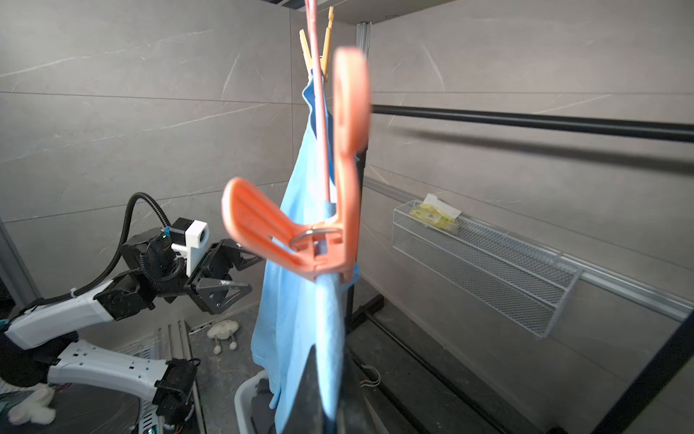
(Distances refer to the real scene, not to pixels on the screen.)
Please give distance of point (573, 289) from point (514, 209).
Approximately 19.9 centimetres.
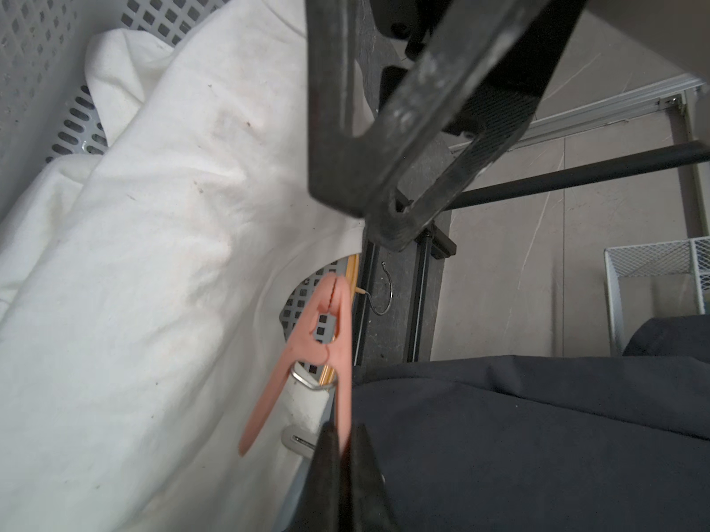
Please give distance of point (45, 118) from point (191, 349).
Approximately 17.2 centimetres.
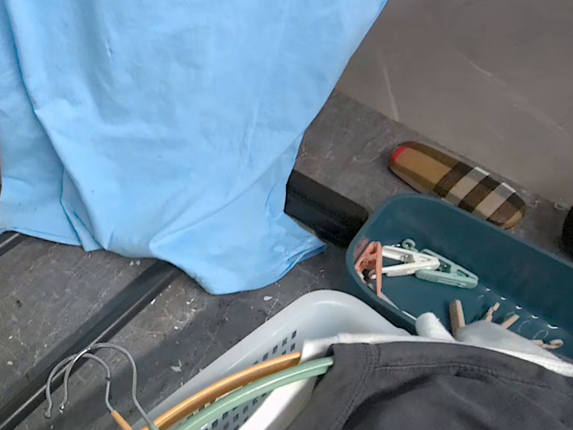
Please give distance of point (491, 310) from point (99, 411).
Approximately 40.7 centimetres.
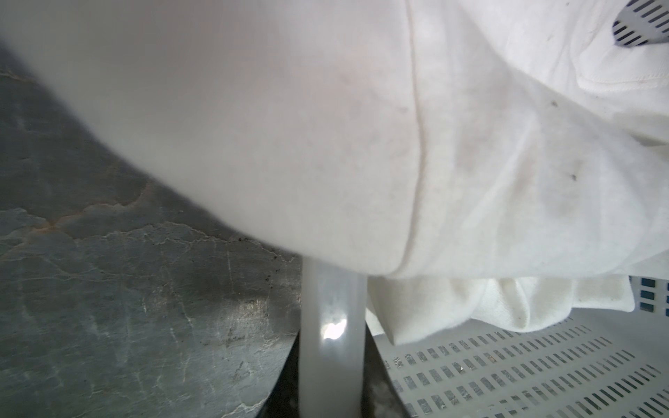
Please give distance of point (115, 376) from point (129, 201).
Approximately 8.9 centimetres.
